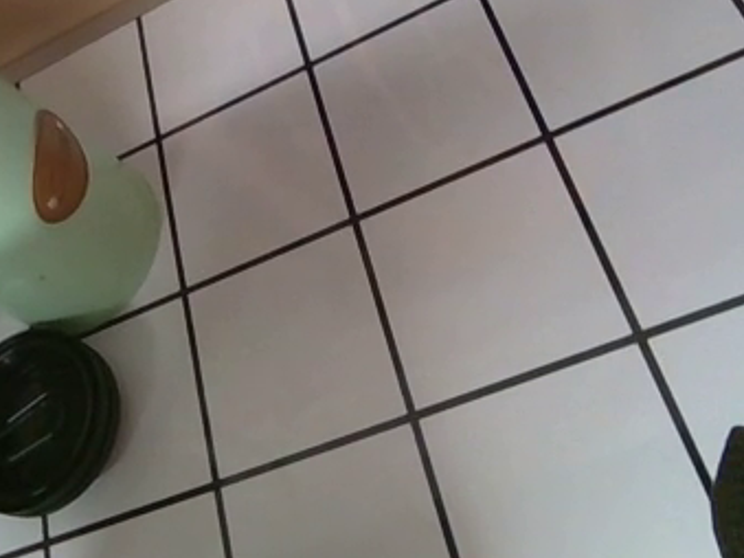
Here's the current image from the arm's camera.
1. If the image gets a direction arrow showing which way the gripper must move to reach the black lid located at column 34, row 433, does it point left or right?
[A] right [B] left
B
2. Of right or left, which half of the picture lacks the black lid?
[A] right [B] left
A
